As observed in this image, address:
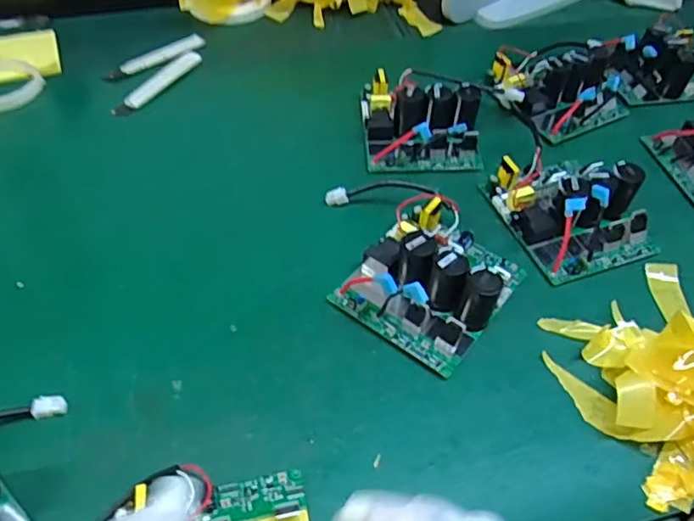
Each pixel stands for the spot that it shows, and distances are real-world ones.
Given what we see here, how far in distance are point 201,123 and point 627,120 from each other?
1.646 feet

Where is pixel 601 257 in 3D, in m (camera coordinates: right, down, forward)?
(0.239, -0.003, 0.545)

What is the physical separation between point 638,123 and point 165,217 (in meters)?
0.549

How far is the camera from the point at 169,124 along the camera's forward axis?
0.665 metres

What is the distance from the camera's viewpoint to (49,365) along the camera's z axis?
0.453 metres

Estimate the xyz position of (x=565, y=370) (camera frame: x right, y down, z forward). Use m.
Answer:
(0.176, 0.089, 0.470)

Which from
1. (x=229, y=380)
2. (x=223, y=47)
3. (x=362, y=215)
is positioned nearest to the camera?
(x=229, y=380)

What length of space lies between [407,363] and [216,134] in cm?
36.1

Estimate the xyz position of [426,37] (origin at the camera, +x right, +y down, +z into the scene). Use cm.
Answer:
(10.8, -30.3, 79.3)

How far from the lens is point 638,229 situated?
546 mm

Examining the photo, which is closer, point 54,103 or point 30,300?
point 30,300

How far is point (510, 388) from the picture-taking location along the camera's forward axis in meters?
0.462

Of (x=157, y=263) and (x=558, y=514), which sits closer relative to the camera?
(x=558, y=514)

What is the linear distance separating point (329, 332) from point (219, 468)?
5.33 inches

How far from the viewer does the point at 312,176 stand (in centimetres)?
61.0

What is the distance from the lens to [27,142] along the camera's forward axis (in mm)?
613

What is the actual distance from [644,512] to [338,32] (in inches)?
26.26

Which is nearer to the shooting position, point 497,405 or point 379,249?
point 497,405

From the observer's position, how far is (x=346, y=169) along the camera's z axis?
61.5cm

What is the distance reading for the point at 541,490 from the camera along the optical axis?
0.408 meters

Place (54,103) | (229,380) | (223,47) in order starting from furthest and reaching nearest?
(223,47)
(54,103)
(229,380)

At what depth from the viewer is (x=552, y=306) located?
1.677ft

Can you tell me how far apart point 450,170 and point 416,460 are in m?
0.318
